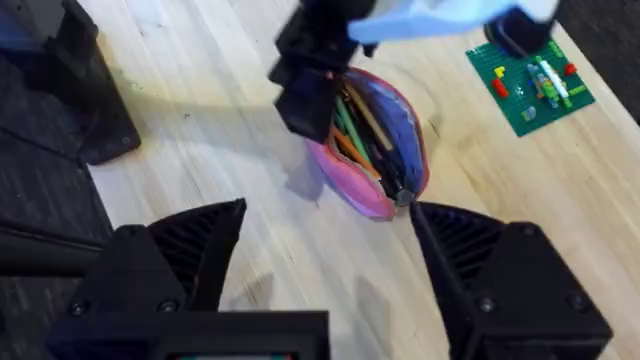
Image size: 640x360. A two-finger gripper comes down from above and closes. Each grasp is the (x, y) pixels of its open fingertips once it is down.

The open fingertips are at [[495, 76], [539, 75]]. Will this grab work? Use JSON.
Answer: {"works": false, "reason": "finger_hits_object"}

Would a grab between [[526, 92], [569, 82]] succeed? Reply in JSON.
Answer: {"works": true}

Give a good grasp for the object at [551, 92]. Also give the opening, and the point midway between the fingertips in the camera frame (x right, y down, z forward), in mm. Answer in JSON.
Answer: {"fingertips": [[526, 89], [568, 85]], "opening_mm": 76, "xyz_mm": [354, -138, 579]}

